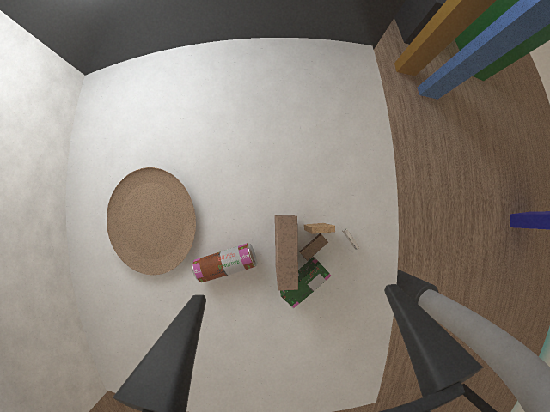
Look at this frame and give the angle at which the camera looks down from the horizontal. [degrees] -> 88°
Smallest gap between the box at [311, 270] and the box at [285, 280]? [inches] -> 0.6 inches
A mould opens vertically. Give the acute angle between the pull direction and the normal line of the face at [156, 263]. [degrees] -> 20°
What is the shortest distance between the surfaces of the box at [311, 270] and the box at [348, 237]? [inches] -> 3.3 inches
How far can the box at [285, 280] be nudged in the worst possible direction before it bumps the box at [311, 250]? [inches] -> 0.8 inches
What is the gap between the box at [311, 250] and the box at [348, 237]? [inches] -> 1.7 inches
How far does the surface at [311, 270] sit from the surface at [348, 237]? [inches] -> 4.7 inches
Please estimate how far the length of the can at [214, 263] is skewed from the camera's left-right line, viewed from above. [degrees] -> 19°
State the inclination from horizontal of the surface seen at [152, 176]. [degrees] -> 23°
